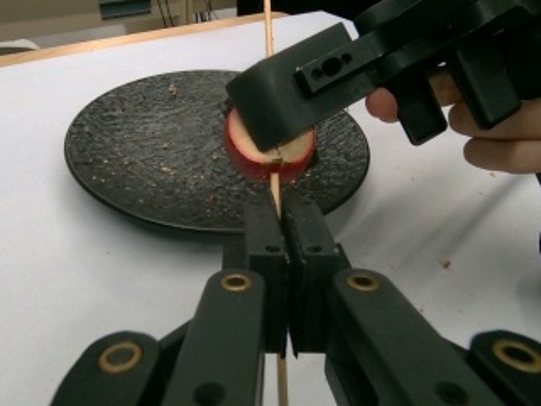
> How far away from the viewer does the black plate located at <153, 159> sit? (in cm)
24.4cm.
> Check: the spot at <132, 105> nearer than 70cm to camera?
Yes.
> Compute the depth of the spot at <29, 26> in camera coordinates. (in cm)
101.4cm.
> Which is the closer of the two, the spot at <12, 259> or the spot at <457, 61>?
The spot at <457, 61>.
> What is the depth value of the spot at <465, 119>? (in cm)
17.5cm.
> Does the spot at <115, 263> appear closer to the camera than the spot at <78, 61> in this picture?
Yes.
